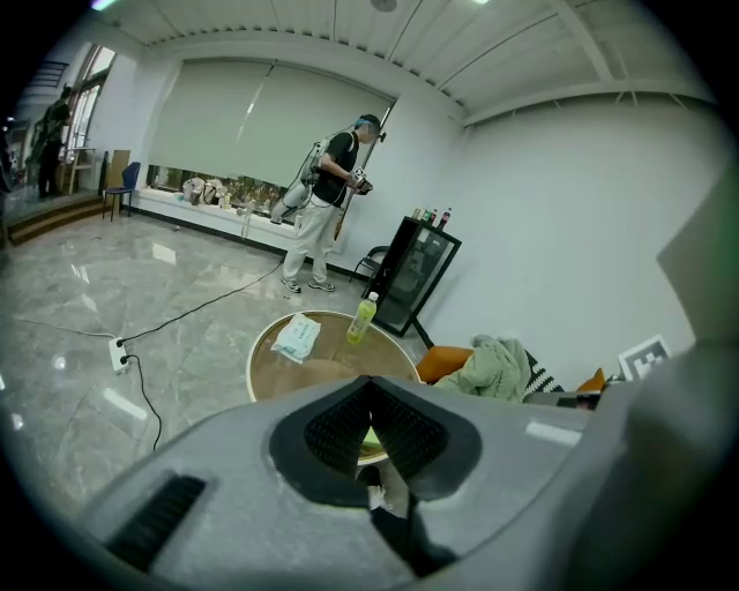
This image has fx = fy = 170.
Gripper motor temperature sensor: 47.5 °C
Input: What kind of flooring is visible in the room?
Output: Glossy grey tiles
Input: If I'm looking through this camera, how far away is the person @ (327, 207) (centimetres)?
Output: 136cm
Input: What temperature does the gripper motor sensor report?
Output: The gripper motor sensor reports a temperature of 47.5 °C.
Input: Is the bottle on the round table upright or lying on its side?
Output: Upright
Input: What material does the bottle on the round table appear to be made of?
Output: The bottle appears to be made of clear plastic.
